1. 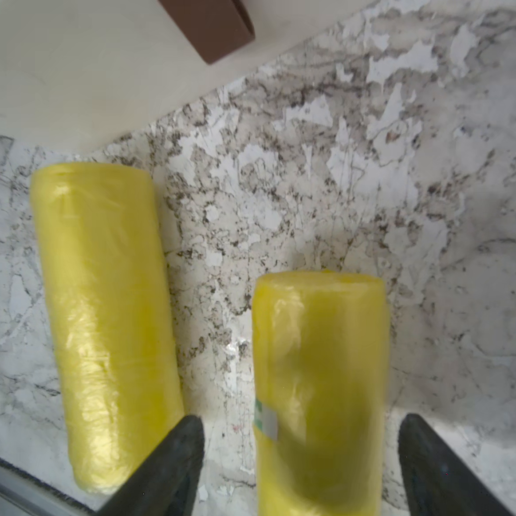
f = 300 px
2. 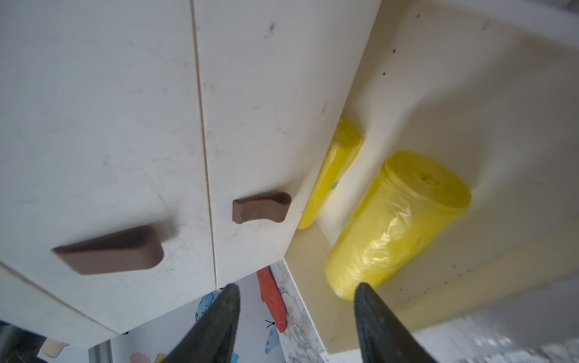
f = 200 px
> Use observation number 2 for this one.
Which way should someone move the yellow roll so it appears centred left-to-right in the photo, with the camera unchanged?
left
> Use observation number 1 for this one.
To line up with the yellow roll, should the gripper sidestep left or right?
left
